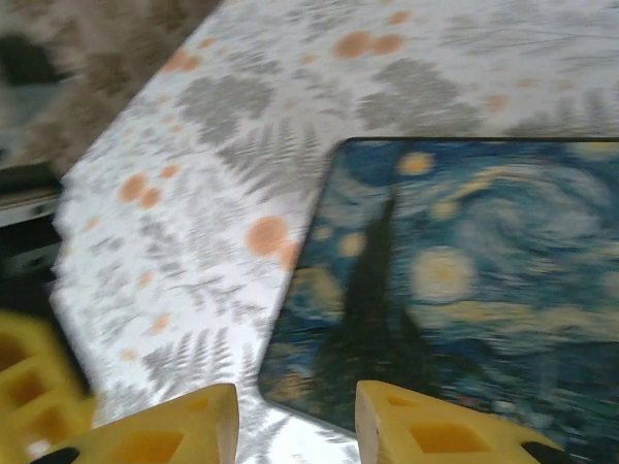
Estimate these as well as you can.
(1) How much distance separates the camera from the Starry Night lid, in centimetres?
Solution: 20.4
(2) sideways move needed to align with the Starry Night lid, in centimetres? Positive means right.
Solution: 8.3
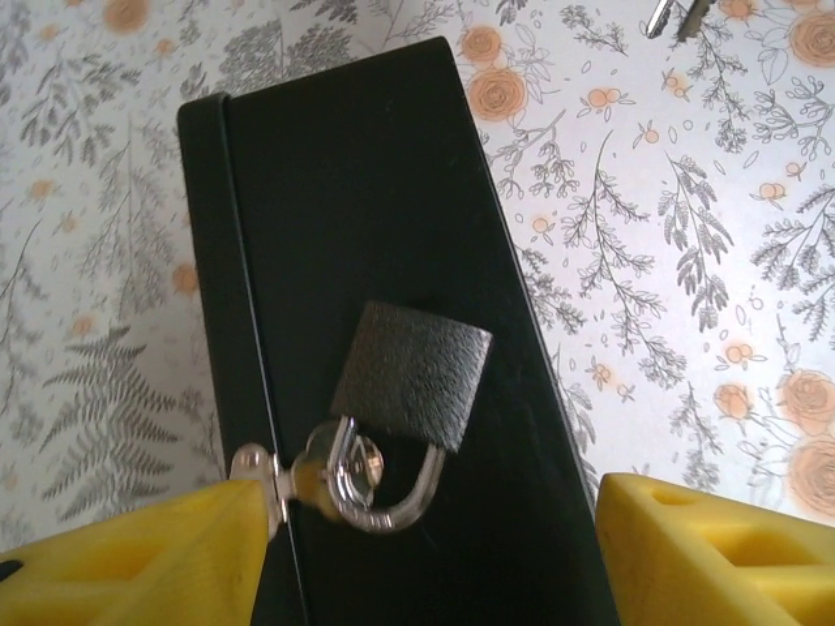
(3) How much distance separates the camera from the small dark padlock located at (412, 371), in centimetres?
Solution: 11.4
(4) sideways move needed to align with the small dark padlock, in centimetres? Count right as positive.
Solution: -0.4
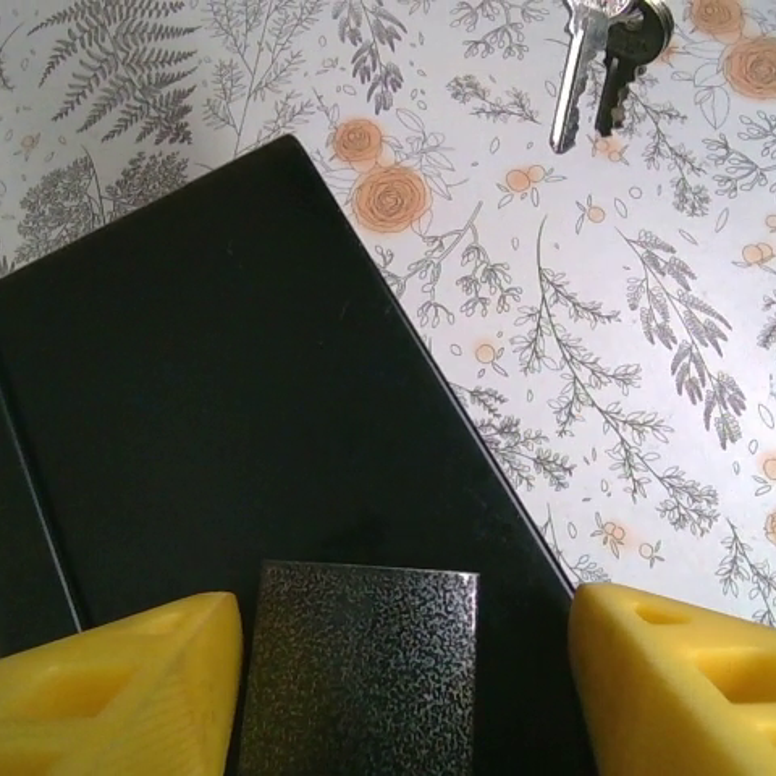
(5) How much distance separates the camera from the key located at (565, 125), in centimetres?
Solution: 11.7
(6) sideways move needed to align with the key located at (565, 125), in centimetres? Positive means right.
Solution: 2.9
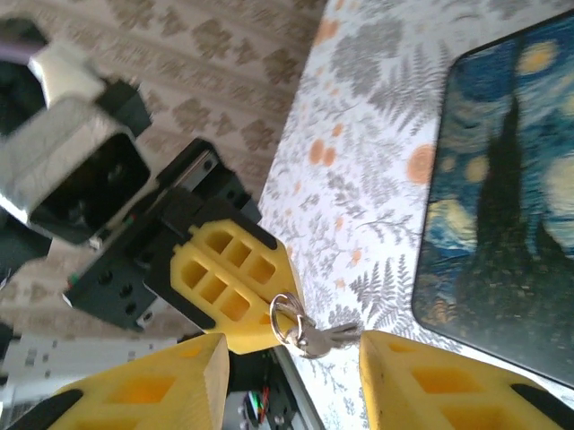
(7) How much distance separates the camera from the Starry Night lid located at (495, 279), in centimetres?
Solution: 18.2
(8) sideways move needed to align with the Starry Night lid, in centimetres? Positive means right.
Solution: 10.7
